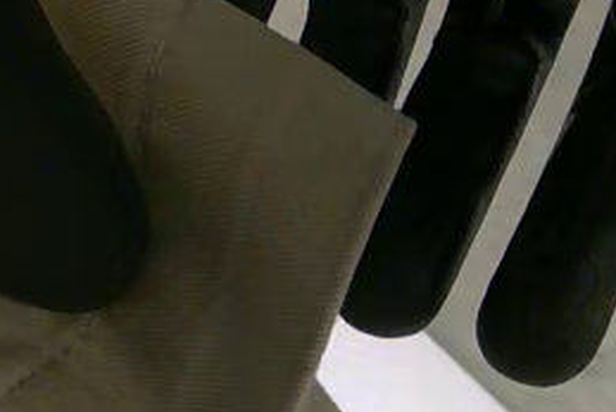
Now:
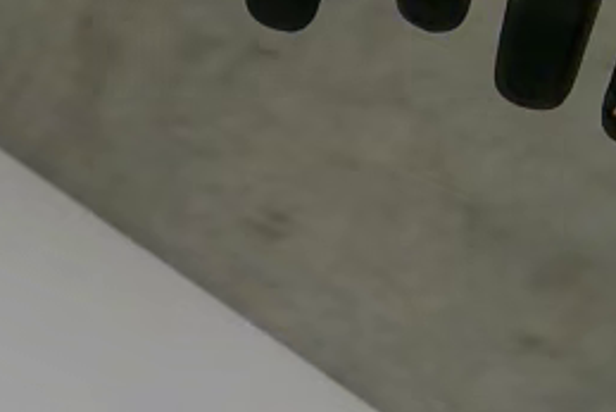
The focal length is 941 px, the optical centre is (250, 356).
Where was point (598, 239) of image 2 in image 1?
out of view
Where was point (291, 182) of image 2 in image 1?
[615, 323]
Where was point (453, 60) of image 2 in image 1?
out of view
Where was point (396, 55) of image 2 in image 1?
out of view
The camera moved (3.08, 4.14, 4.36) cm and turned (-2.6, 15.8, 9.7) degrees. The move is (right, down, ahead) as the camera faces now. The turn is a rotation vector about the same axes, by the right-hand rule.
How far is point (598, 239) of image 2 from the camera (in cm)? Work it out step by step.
Same point in image 1: out of view, so can't triangulate
Depth ≈ 63.2 cm
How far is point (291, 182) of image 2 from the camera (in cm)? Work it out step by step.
Same point in image 1: (615, 323)
Lens distortion: small
With the camera's turn undone = (615, 323) rotated by (2.6, -15.8, -9.7) degrees = (327, 247)
Disparity in y = 247 − 182 = 65 px
Pixels from centre = 247 − 356 = -109 px
Depth = (focal length × move down − pixels from centre × move ahead) / disparity = (941 × 4.14 − (-109) × 4.36) / 65 = (3895.74 − (-475.24)) / 65 = 4370.98 / 65 = 67.2 cm
